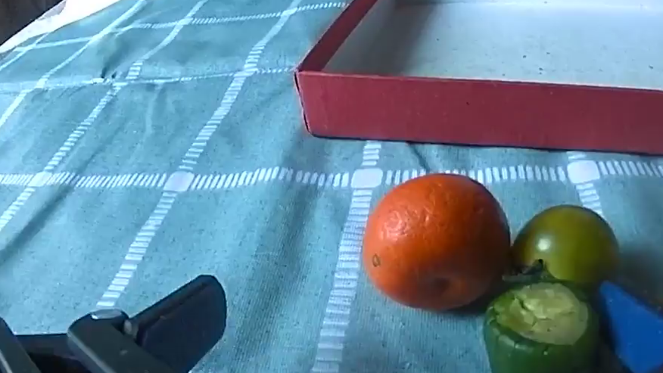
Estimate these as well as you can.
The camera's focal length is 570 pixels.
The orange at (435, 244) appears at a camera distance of 0.154 metres.
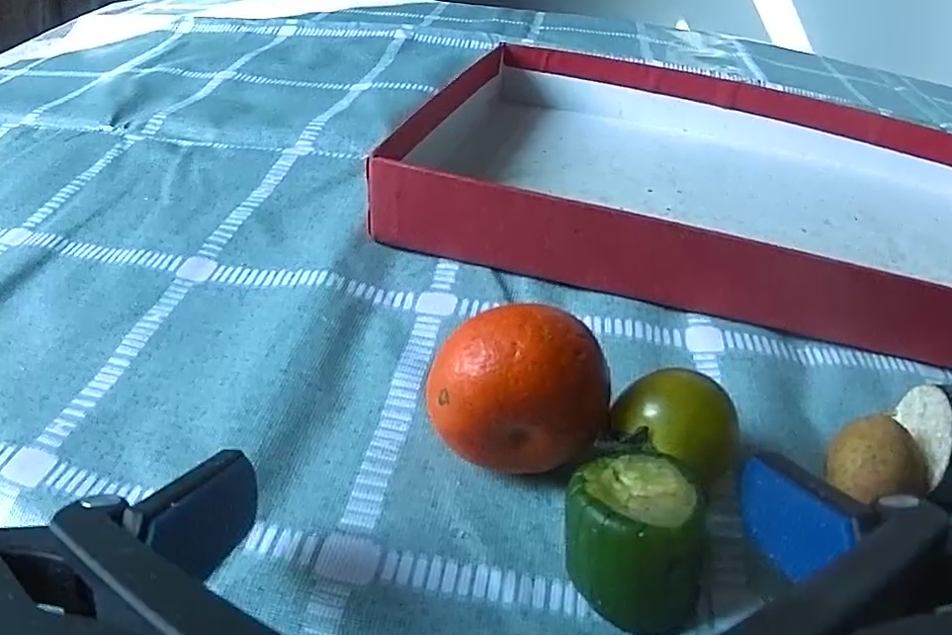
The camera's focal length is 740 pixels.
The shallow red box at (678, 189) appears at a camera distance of 0.331 metres.
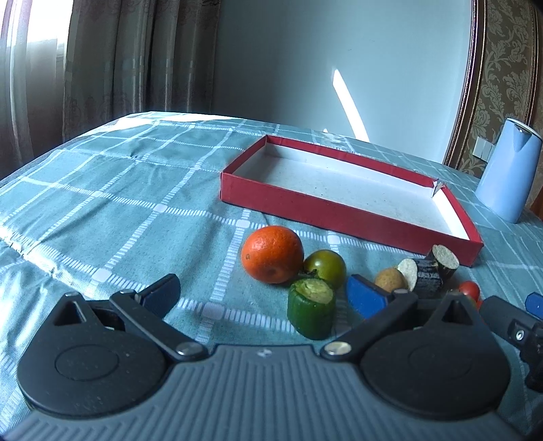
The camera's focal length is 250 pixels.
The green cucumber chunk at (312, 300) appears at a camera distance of 0.141 metres.
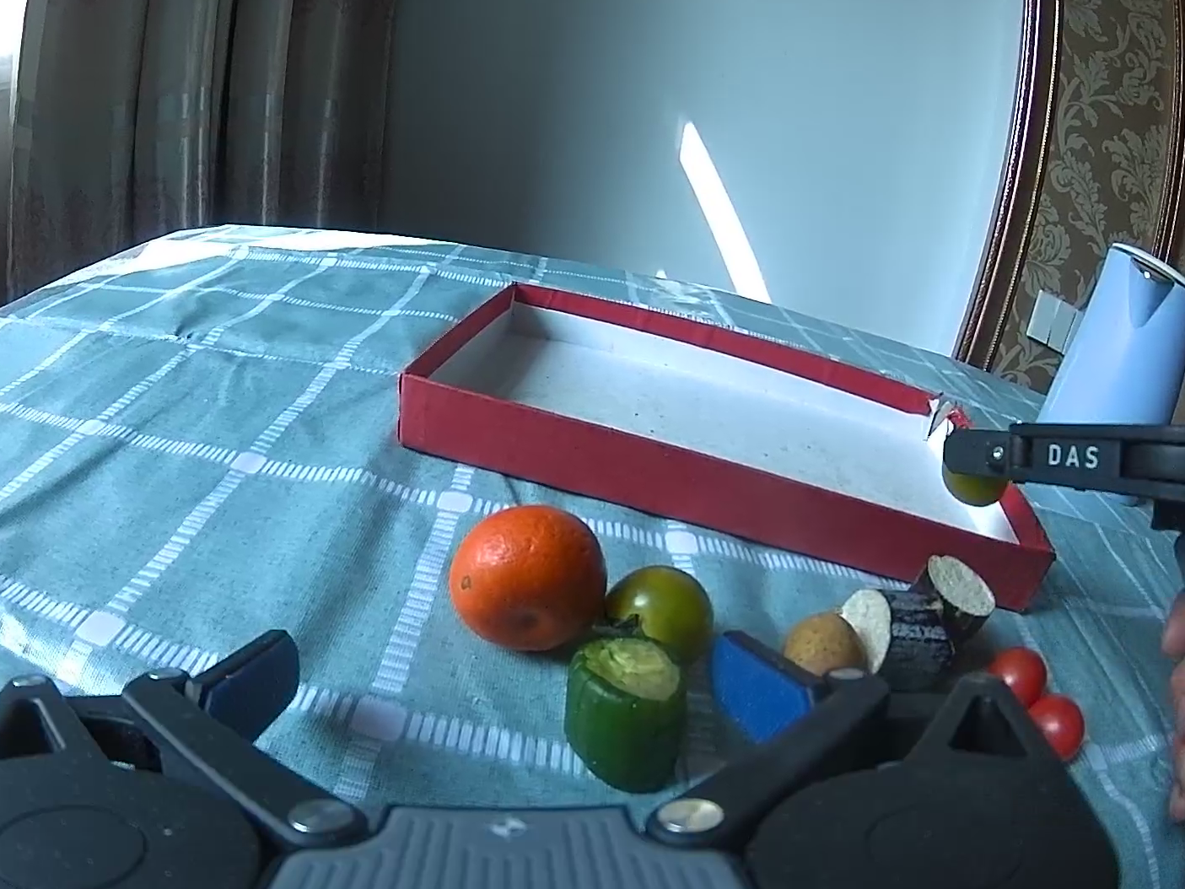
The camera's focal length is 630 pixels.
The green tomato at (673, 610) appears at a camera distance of 0.169 metres.
